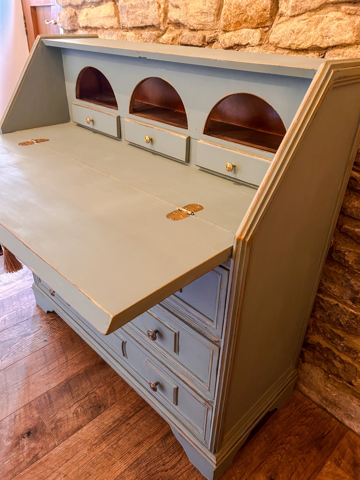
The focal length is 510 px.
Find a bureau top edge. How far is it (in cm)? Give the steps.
Location: (196, 55)
Opposite edges: (42, 39), (319, 66)
Apparent span = √((319 - 42)² + (66 - 39)²) = 278 px
Actual span ≈ 63.7 cm
Depth = focal length × actual span / apparent span = 510 × 63.7 / 278 = 116.9 cm
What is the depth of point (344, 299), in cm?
139.1
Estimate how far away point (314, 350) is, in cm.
151.7
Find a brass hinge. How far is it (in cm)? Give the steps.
Location: (184, 211)
Opposite edges: (166, 218), (202, 206)
Apparent span = √((202 - 166)² + (218 - 206)²) = 38 px
Actual span ≈ 8.0 cm
Depth = focal length × actual span / apparent span = 510 × 8.0 / 38 = 107.4 cm
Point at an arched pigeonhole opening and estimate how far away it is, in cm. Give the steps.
Location: (246, 122)
Opposite edges: (210, 112), (285, 132)
Apparent span = √((285 - 210)² + (132 - 112)²) = 78 px
Actual span ≈ 20.6 cm
Depth = focal length × actual span / apparent span = 510 × 20.6 / 78 = 134.7 cm
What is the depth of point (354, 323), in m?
1.391
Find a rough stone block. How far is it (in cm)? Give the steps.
Location: (241, 37)
Opposite edges: (219, 40), (262, 35)
Apparent span = √((262 - 219)² + (40 - 35)²) = 43 px
Actual span ≈ 11.8 cm
Depth = focal length × actual span / apparent span = 510 × 11.8 / 43 = 140.0 cm
